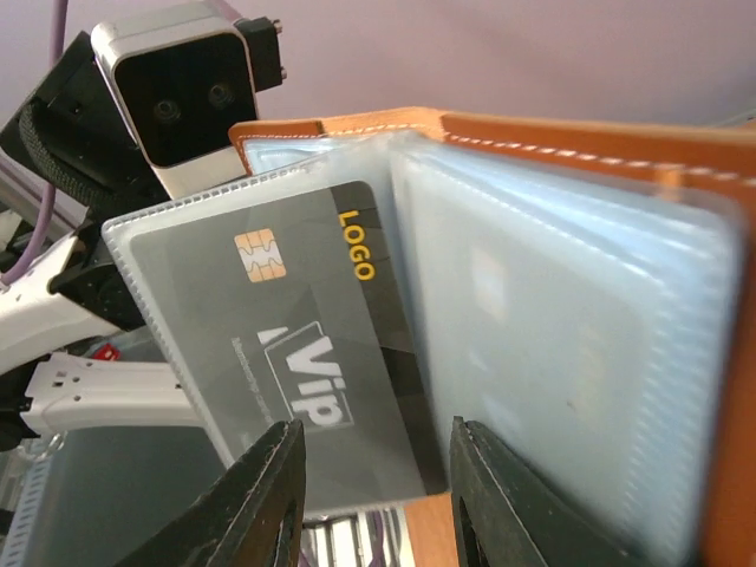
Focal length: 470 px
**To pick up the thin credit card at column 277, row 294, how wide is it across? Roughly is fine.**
It measures about 5 cm.

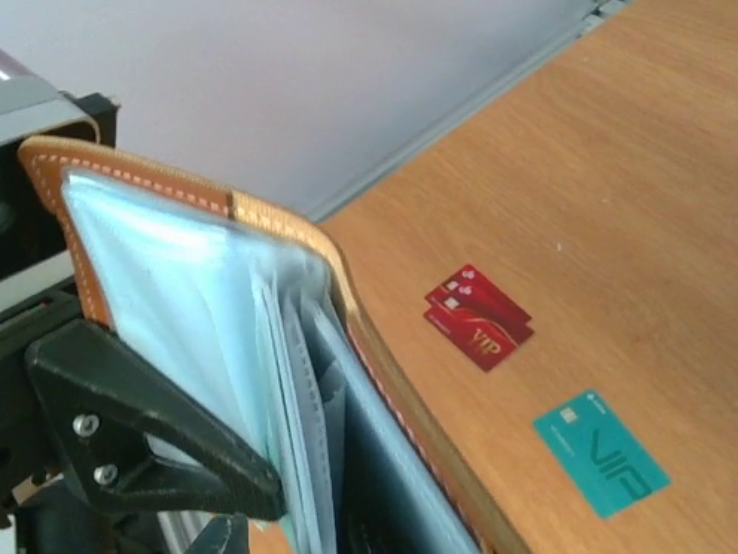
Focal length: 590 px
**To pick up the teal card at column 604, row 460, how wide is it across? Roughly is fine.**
It measures about 5 cm.

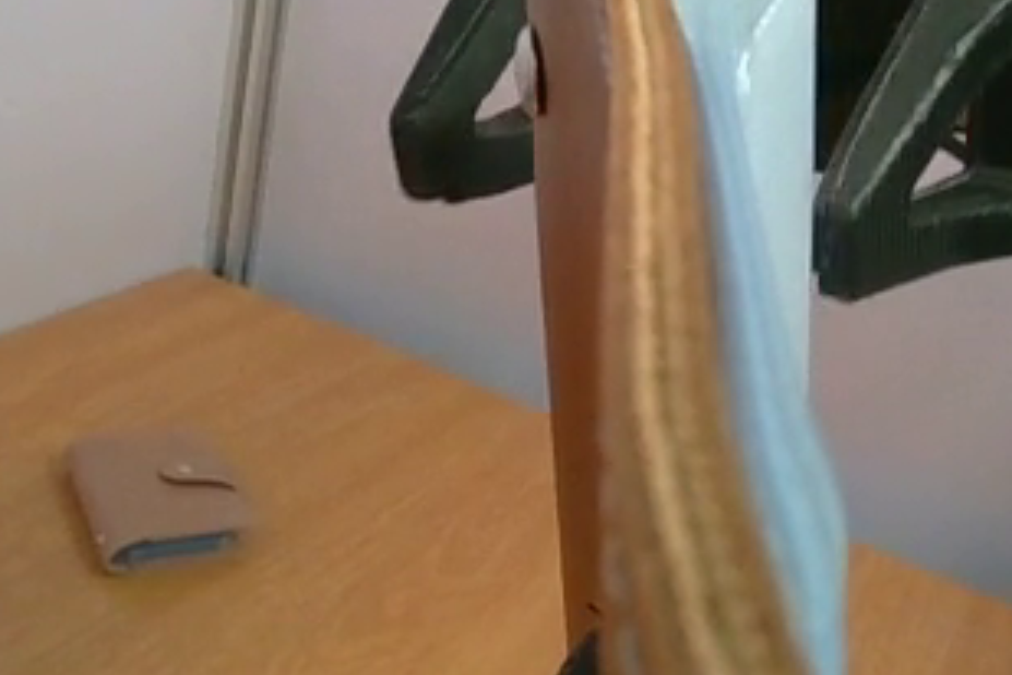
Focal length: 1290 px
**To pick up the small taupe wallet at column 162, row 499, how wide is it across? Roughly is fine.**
It measures about 8 cm.

